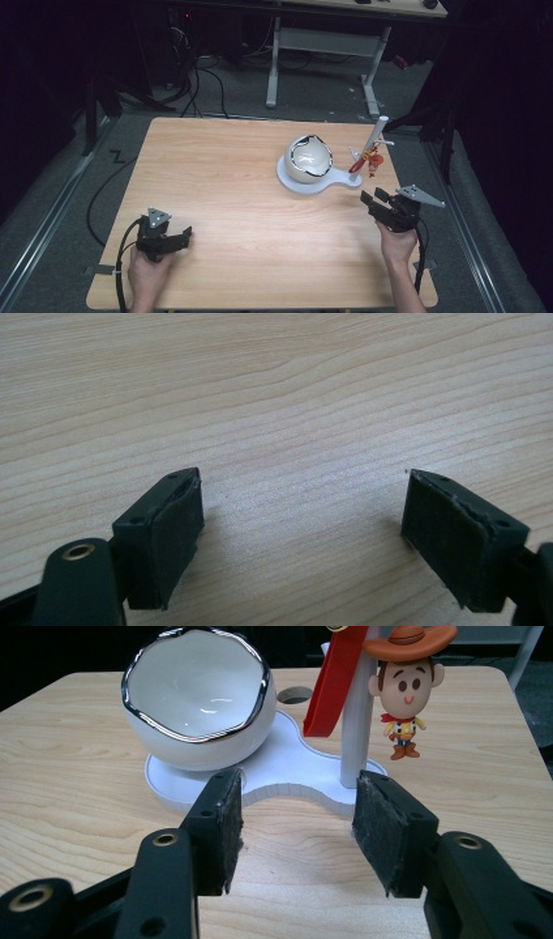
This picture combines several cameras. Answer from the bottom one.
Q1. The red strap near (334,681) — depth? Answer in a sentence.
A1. Looking through the camera, the red strap near (334,681) is about 15.0 cm away.

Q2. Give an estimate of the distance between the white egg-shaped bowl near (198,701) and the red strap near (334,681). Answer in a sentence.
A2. The straight-line distance between the white egg-shaped bowl near (198,701) and the red strap near (334,681) is 19.1 cm.

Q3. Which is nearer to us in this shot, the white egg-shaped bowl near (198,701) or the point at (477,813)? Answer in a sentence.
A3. Checking the white egg-shaped bowl near (198,701) against the point at (477,813), the one with less depth is the point at (477,813).

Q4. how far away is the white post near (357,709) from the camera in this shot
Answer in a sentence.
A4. The white post near (357,709) appears at a camera distance of 18.2 cm.

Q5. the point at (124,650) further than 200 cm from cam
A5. No.

